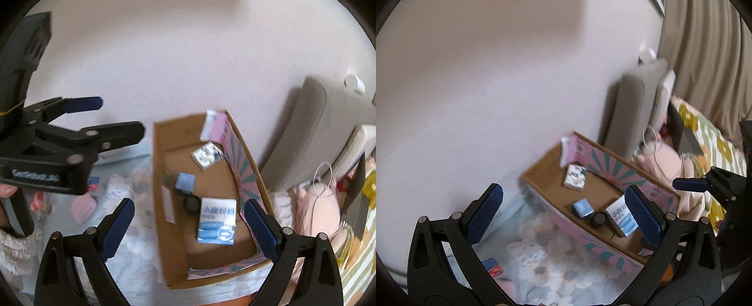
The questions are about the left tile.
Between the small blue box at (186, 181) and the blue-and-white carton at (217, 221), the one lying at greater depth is the small blue box.
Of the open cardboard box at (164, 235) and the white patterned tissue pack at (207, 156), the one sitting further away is the white patterned tissue pack.
